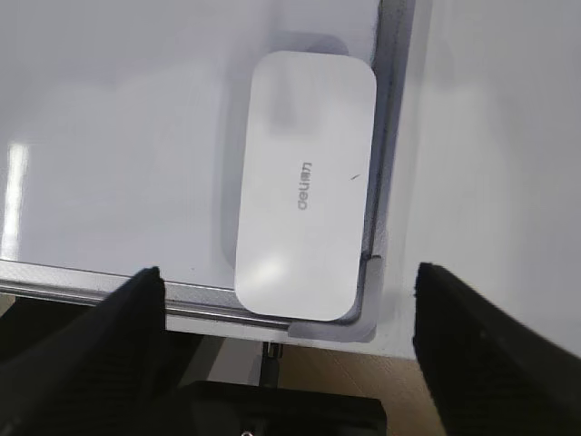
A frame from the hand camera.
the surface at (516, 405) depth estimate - 0.073 metres
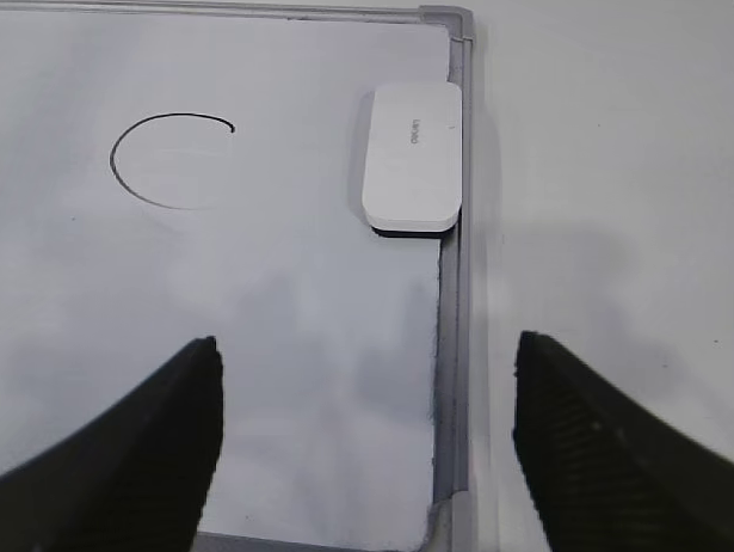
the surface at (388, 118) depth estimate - 0.417 metres
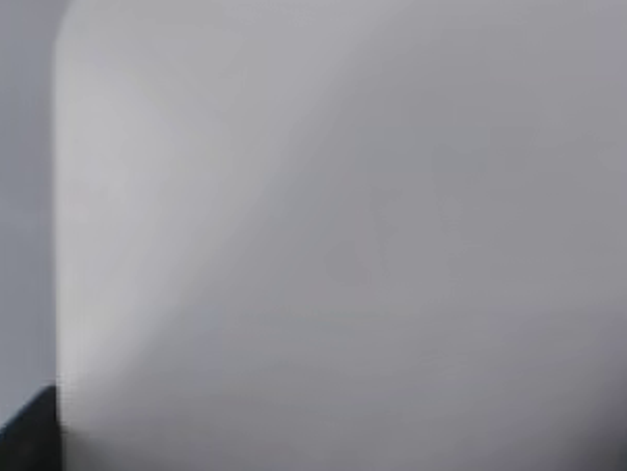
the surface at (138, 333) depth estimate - 0.104 metres
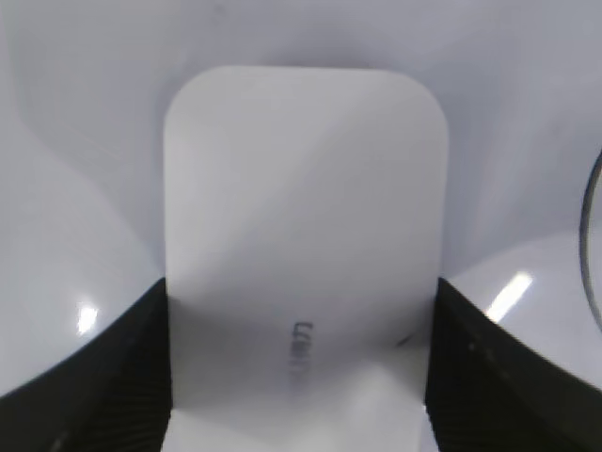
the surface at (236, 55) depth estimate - 0.128 metres
